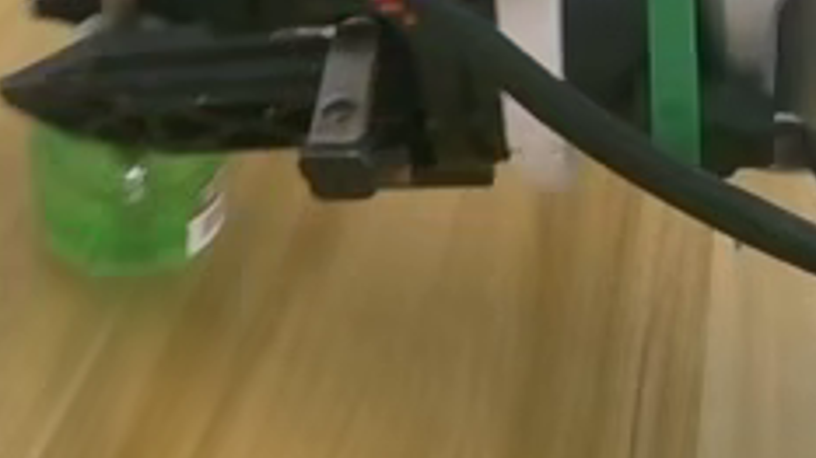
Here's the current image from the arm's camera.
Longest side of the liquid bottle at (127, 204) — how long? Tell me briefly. Best guess, 44 mm.
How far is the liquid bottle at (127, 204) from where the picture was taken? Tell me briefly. Roughly 313 mm.
